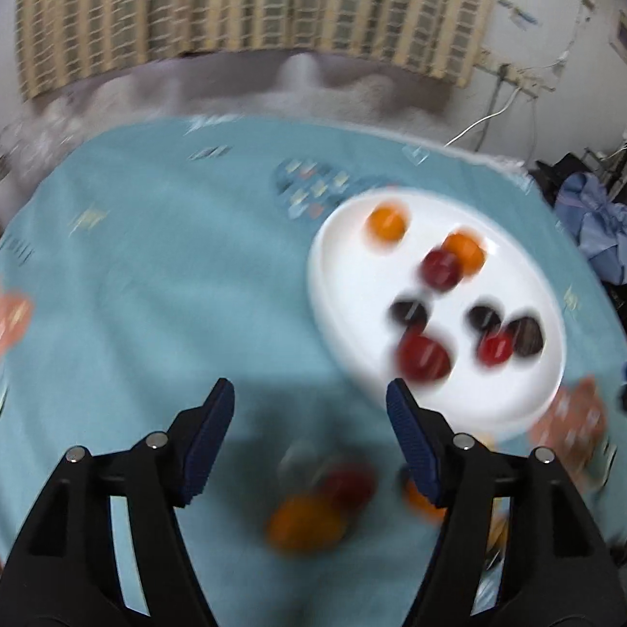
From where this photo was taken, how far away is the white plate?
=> 24.8 centimetres
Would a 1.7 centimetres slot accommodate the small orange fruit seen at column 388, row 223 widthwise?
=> Nope
